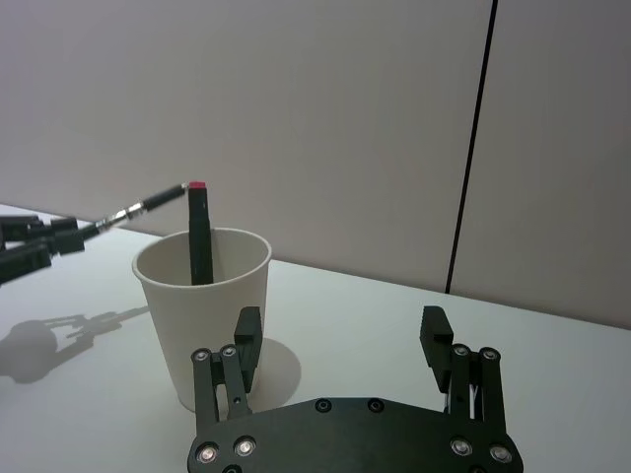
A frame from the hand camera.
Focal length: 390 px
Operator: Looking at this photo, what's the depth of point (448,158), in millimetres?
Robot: ~379 mm
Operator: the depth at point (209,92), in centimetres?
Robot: ~44.6 cm
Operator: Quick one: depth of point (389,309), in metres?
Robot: ~0.399 m
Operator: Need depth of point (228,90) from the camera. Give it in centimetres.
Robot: ~43.6 cm
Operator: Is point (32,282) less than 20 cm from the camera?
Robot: no
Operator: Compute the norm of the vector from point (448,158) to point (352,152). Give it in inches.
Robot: ~3.8 in
